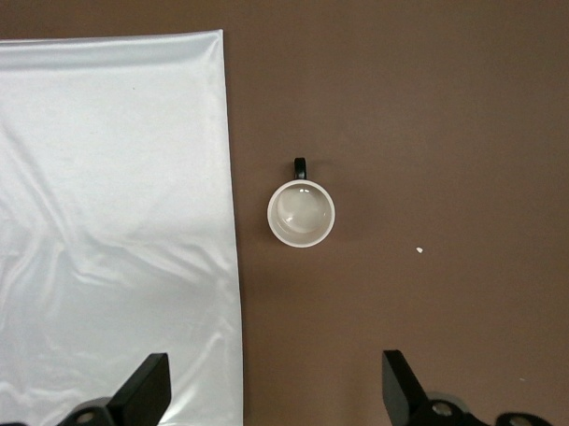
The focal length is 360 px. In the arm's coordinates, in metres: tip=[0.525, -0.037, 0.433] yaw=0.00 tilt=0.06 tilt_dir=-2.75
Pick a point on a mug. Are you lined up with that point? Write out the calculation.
Mug: at (301, 214)
Going straight down, the gripper lands at: (307, 225)
Error right in the picture ≈ -0.010 m
Error up in the picture ≈ 0.017 m
Picture right, in the arm's axes = (cos(yaw), sin(yaw)) = (cos(0.00), sin(0.00)) = (1.000, 0.000)
Picture up, in the arm's axes = (-sin(yaw), cos(yaw)) = (0.000, 1.000)
Move = error right × picture right + error up × picture up = -0.010 × (1.000, 0.000) + 0.017 × (0.000, 1.000) = (-0.010, 0.017) m
Goal = tip + move = (0.525, -0.037) + (-0.010, 0.017) = (0.515, -0.020) m
Length of the move = √((-0.010)² + 0.017²) = 0.01972 m
Lined up (within 0.02 m)? 0.01972 < 0.02, so yes
